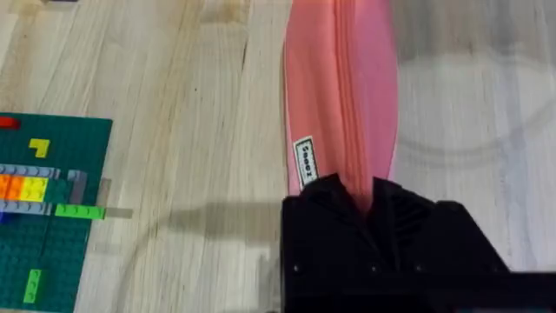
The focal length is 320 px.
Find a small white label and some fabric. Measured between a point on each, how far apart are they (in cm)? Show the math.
Small white label: at (307, 172), depth ≈ 21.5 cm
Fabric: at (340, 47), depth ≈ 19.5 cm
Gap across the image ≈ 8.0 cm
Depth gap = 21.5 - 19.5 = 2.0 cm
Distance = sqrt(gap across the image^2 + depth gap^2) = sqrt(8.0^2 + 2.0^2) = 8.2 cm
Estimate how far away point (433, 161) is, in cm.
27.1
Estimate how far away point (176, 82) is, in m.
0.293
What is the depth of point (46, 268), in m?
0.253
